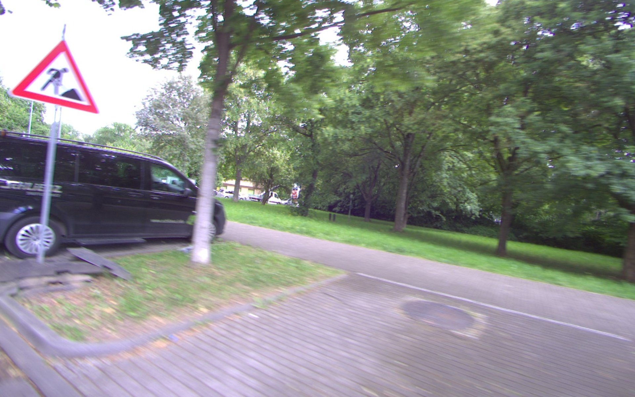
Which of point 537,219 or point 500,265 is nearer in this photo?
point 500,265

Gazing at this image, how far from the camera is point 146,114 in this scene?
20.0 m

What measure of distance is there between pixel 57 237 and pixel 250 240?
4.16 metres

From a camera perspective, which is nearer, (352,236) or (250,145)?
(352,236)

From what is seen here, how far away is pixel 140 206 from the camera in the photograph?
640cm

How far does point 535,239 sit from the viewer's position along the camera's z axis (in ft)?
102

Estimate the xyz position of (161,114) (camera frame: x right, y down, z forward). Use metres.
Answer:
(-9.96, -5.67, 20.69)

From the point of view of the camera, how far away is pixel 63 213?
214 inches

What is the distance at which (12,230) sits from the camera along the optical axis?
4952 mm

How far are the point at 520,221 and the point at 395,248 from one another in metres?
30.6

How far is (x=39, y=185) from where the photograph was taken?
5.14 metres

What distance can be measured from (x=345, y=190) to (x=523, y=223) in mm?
20563

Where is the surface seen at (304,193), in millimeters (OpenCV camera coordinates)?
(-1083, -1030, 24483)

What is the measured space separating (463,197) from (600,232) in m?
10.6

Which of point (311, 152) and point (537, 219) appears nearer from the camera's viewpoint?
point (311, 152)

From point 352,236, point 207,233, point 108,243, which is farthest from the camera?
point 352,236

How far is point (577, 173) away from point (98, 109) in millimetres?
10198

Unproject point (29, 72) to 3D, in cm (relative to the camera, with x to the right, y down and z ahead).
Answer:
(-307, -138, 347)

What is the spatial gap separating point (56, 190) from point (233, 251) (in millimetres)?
3262

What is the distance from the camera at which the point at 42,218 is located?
17.1ft

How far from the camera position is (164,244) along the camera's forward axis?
729 centimetres

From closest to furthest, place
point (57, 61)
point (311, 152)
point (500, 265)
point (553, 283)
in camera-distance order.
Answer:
point (57, 61)
point (553, 283)
point (500, 265)
point (311, 152)

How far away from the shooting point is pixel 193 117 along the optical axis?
67.9 feet
